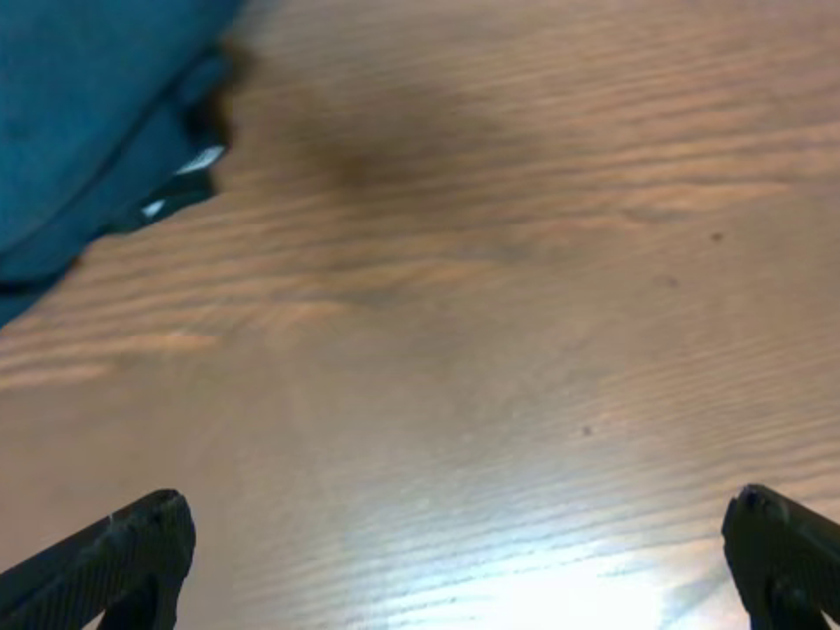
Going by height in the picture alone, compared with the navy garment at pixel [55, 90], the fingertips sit lower.
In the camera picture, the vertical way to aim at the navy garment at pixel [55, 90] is up.
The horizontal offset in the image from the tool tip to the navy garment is 6.5 inches to the left.
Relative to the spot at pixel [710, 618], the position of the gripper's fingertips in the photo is higher.
